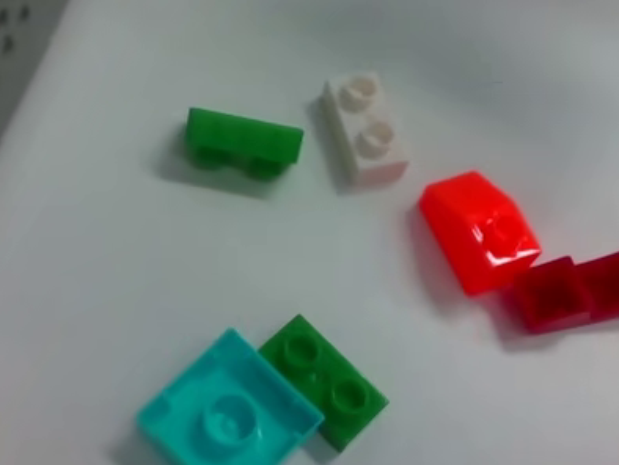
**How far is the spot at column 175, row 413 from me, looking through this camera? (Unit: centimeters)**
22.2 cm.

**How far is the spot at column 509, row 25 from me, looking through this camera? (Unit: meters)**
0.307 m.

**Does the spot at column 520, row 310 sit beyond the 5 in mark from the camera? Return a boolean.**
True

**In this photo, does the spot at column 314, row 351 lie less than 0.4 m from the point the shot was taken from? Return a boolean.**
True

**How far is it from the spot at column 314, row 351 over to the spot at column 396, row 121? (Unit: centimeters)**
8.3 cm.

